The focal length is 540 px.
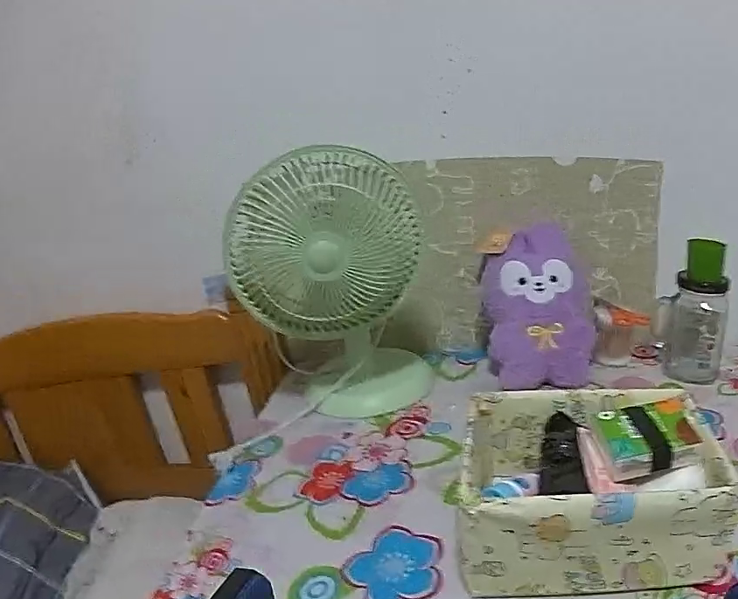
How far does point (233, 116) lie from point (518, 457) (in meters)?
0.614

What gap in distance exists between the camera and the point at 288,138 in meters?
0.748

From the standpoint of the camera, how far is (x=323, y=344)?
0.827 meters

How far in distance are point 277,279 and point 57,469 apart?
799 millimetres

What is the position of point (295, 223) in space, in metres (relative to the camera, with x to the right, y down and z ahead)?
(-0.077, -0.078, 0.545)

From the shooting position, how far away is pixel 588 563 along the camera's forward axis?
308mm

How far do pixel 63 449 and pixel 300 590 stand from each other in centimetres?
82.1

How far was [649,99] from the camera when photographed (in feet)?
2.096

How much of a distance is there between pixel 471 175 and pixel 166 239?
475 millimetres

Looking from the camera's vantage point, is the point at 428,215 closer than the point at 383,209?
No

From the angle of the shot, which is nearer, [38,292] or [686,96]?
[686,96]

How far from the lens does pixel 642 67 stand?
2.061 ft

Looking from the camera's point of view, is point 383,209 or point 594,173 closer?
point 383,209

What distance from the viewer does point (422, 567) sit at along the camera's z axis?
1.283 ft

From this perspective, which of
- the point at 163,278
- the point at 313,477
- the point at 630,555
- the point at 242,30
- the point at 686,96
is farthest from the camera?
the point at 163,278

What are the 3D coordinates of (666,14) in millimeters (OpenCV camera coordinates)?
(372, -428, 595)

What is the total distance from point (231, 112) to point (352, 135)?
18.9cm

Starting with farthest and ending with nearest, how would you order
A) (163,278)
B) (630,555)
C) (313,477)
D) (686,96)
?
(163,278)
(686,96)
(313,477)
(630,555)

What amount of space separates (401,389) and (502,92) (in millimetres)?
419

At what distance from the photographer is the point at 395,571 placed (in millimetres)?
391

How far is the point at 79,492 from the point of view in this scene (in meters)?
0.907

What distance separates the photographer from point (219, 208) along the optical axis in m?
0.794

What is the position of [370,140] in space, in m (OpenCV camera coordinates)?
(-0.006, -0.223, 0.731)
